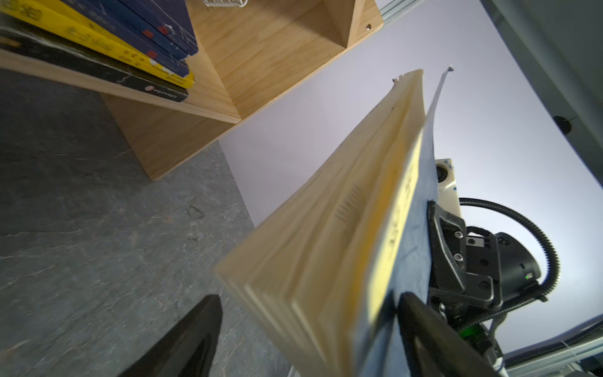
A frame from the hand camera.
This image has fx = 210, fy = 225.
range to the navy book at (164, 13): 14.3 cm
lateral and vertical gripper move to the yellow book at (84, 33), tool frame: 11.7 cm left, 10.5 cm up
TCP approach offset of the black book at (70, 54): 7.2 cm
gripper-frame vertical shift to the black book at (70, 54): 9.6 cm up
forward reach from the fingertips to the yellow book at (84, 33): 7.6 cm
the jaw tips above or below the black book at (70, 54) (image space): below
